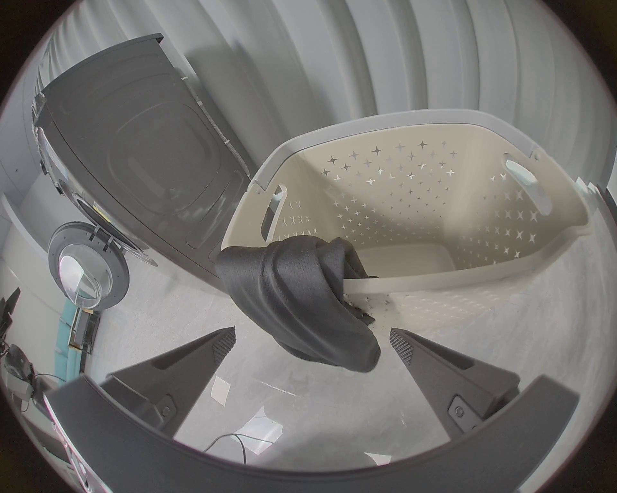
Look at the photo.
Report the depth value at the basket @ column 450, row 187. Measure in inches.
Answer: The depth is 10.3 inches.
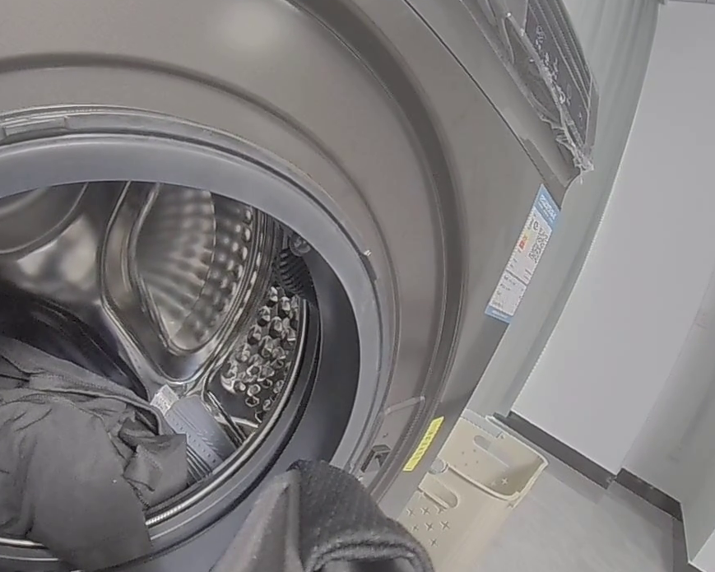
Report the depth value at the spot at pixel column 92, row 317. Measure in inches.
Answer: The depth is 15.8 inches.
